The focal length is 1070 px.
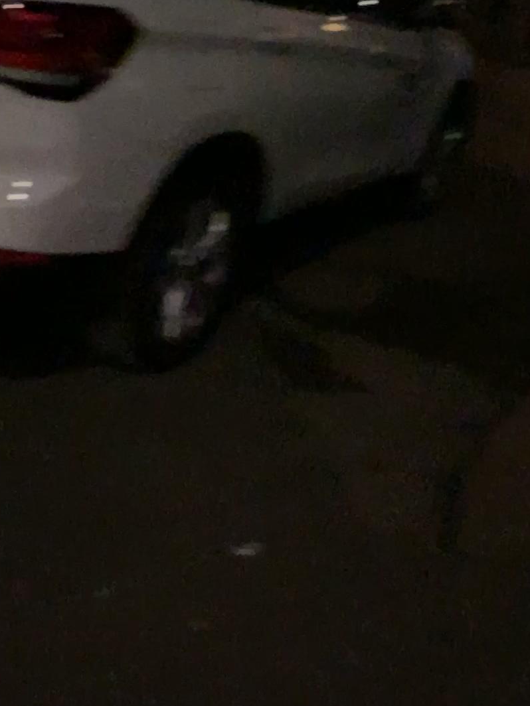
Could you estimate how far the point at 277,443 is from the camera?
2925 mm

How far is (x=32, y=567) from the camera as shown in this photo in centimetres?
221

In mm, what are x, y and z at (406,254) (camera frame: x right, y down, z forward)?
(625, -435, 4690)

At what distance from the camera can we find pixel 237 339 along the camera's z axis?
353 centimetres

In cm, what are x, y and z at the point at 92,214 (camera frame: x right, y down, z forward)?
(-41, -33, 257)

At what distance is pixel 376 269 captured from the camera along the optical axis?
4.43 m

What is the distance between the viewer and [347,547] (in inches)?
99.2

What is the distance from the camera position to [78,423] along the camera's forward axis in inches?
110

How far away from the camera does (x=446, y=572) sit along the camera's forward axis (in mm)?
2503

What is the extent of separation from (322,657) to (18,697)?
60cm

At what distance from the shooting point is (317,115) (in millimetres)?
3401

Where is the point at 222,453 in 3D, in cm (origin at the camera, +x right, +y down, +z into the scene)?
(-11, 26, 282)

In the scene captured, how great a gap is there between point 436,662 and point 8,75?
161cm

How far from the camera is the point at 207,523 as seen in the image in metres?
2.50
